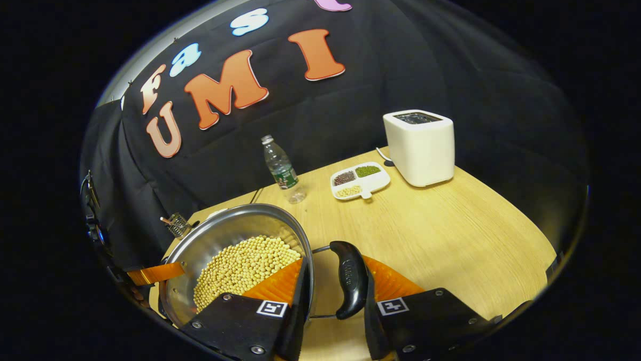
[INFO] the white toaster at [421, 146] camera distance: 296 mm
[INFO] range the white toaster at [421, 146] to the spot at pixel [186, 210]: 1207 mm
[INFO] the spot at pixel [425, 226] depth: 259 mm
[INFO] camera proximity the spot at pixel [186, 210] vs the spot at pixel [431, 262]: the spot at pixel [431, 262]
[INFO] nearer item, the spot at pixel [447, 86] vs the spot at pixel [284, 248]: the spot at pixel [284, 248]
